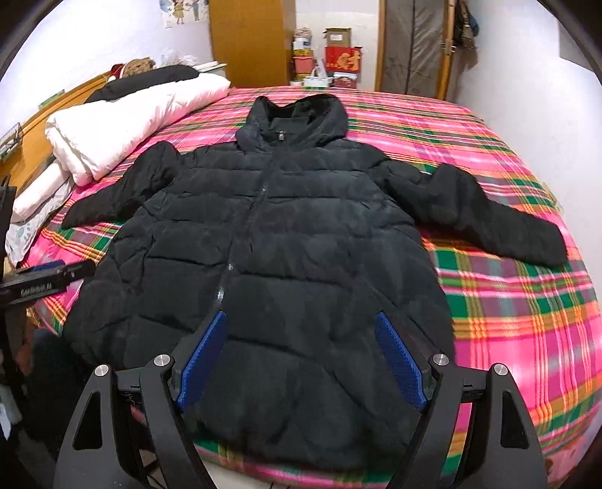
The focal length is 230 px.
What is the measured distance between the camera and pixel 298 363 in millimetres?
193

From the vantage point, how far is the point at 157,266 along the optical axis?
10.51 inches

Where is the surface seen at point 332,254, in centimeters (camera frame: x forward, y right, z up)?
(26.7, 3.9, -0.1)

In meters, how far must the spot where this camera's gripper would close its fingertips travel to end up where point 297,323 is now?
0.09

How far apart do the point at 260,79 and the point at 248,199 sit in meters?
2.32

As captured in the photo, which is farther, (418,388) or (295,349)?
(295,349)

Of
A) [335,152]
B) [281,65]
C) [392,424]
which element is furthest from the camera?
[281,65]

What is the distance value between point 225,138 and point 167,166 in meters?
0.26

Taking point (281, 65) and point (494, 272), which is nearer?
point (494, 272)

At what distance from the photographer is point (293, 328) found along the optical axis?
0.705ft

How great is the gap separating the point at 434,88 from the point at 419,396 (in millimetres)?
3412

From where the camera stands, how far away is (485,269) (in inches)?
10.65

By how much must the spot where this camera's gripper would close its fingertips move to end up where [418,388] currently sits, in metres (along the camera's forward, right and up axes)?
(-0.067, 0.040, -0.010)

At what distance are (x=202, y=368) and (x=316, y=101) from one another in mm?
639

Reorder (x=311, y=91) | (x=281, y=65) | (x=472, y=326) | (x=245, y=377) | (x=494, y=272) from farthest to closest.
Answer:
(x=281, y=65), (x=311, y=91), (x=494, y=272), (x=472, y=326), (x=245, y=377)

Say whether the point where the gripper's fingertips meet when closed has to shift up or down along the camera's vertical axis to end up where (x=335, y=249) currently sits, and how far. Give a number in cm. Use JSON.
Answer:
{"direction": "up", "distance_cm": 4.0}

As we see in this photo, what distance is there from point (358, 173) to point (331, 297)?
245mm

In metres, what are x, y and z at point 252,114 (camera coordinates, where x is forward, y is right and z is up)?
(0.538, -0.125, 0.373)

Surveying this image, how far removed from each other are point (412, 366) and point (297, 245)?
0.725 ft

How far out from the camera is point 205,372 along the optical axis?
3.22 inches

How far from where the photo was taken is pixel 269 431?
15.7 cm

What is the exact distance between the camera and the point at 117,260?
0.893ft

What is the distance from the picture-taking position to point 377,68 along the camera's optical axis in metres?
1.92

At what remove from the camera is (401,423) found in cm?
14.4

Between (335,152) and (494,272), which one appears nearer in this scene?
(494,272)

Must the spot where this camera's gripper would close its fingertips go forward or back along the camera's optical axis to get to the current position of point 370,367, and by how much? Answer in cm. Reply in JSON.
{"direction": "forward", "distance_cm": 5.1}

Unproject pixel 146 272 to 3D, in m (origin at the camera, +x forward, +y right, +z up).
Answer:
(0.262, -0.203, -0.026)
